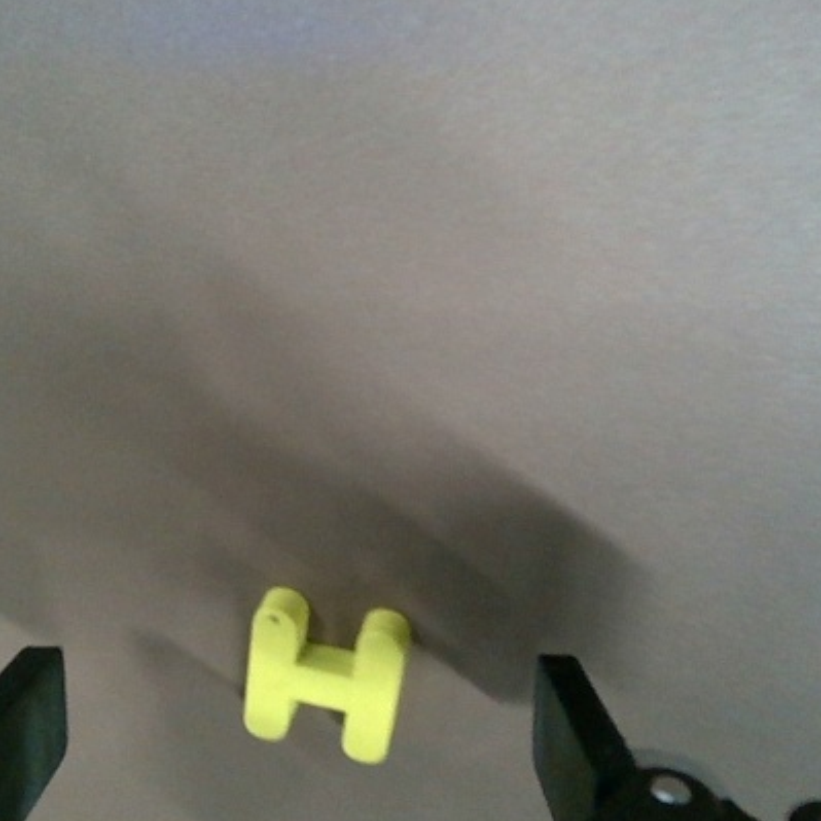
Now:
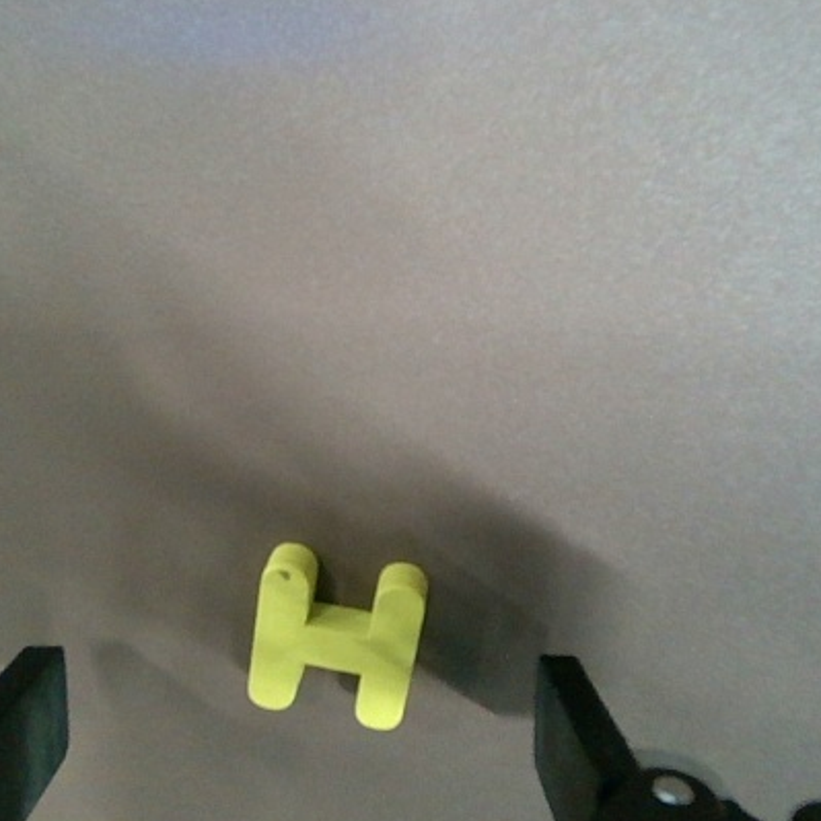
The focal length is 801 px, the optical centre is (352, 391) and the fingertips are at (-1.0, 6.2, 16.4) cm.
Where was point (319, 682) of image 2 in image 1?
[310, 716]
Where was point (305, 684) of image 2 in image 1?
[296, 717]
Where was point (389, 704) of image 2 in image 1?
[375, 739]
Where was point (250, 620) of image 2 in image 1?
[247, 655]
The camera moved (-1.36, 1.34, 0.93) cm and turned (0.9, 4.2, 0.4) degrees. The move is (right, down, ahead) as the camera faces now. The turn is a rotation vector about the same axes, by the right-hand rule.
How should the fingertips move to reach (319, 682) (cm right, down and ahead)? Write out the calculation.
In image 1: (310, 716)
Lens distortion: small
Without the rotation = (310, 716) rotated by (-0.9, -4.2, -0.4) degrees = (253, 733)
Shift in x = 253 - 319 = -66 px
Pixels from centre = 253 - 352 = -99 px
Depth = (focal length * move right - pixels from centre * move ahead) / shift = (801 * (-1.36) - (-99) * 0.93) / (-66) = (-1089.36 - (-92.07)) / (-66) = -997.29 / (-66) = 15.1 cm
Right of the camera = (x - centre x) * depth / focal length = (319 - 352) * 15.1 / 801 = -0.6 cm
Down from the camera = (y - centre y) * depth / focal length = (682 - 391) * 15.1 / 801 = 5.5 cm
Offset = (right, down, depth) - fingertips = (-0.6, 5.5, 15.1) - (-1.0, 6.2, 16.4) = (0.4, -0.7, -1.3) cm
If I closed now, would that point be between the fingertips? yes
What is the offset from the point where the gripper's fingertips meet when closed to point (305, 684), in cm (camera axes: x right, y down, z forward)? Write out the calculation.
In image 1: (296, 717)
Lens distortion: small
Without the rotation = (296, 717) rotated by (-0.9, -4.2, -0.4) degrees = (238, 735)
Shift in x = 238 - 305 = -67 px
Pixels from centre = 238 - 352 = -114 px
Depth = (focal length * move right - pixels from centre * move ahead) / shift = (801 * (-1.36) - (-114) * 0.93) / (-67) = (-1089.36 - (-106.02)) / (-67) = -983.34 / (-67) = 14.7 cm
Right of the camera = (x - centre x) * depth / focal length = (305 - 352) * 14.7 / 801 = -0.9 cm
Down from the camera = (y - centre y) * depth / focal length = (684 - 391) * 14.7 / 801 = 5.4 cm
Offset = (right, down, depth) - fingertips = (-0.9, 5.4, 14.7) - (-1.0, 6.2, 16.4) = (0.1, -0.8, -1.7) cm
If I closed now, would that point be between the fingertips? yes
